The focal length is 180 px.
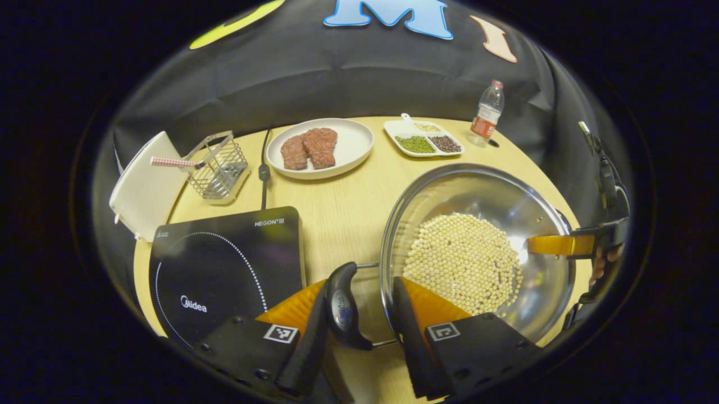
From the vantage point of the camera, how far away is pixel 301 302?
0.10 meters

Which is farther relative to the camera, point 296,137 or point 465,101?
point 465,101

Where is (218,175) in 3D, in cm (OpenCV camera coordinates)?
(-22.3, -5.1, 21.7)

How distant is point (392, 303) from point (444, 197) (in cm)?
16.0

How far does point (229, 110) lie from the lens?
0.33 metres

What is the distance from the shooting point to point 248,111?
35.7cm

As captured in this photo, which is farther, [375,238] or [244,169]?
[244,169]

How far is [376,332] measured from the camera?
0.14m

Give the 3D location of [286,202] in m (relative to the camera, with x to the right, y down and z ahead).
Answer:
(-0.112, -0.003, 0.260)

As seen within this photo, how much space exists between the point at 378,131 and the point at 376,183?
0.20 metres

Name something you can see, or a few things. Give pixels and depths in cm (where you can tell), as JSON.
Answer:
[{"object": "steel pot", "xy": [477, 190], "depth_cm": 20.9}, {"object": "water bottle", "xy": [487, 113]}, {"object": "wire basket", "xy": [219, 165]}, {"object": "black induction cooktop", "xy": [219, 264], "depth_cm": 13.6}]

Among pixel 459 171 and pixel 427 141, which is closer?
pixel 459 171

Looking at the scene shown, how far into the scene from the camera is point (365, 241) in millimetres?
221

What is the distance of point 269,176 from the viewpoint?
262 mm

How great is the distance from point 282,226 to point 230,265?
75mm

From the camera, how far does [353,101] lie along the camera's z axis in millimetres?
412

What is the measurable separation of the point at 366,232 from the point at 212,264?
196 mm

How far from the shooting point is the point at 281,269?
0.14 meters
